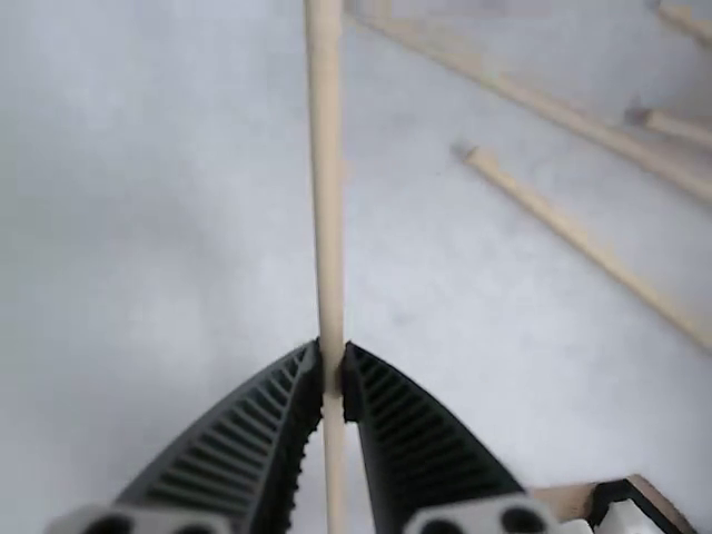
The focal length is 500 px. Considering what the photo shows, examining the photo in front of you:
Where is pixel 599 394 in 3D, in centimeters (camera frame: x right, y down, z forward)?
(10.4, 5.5, 20.8)

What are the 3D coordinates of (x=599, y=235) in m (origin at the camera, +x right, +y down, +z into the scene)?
(0.090, -0.009, 0.181)

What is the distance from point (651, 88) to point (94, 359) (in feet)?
0.74

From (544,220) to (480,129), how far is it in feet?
0.14

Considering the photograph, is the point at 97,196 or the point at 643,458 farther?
the point at 643,458

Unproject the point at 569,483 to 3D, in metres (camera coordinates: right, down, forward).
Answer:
(0.101, 0.100, 0.228)

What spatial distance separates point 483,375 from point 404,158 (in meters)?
0.10

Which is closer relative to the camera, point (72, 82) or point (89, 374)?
point (72, 82)

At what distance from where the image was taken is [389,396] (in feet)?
0.36

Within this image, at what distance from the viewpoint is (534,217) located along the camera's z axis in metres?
0.18

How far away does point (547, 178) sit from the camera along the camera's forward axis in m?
0.17

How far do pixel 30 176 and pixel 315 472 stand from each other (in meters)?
0.16

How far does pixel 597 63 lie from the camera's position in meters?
0.16

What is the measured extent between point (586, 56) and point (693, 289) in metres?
0.10

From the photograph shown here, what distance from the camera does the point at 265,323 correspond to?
196 millimetres

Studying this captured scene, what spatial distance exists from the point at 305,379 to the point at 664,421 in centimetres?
18.0

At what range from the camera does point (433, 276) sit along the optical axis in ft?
0.61

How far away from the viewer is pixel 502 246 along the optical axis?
0.18 meters

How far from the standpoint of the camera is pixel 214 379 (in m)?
0.21

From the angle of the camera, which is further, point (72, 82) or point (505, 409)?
point (505, 409)

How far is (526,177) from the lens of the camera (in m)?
0.17
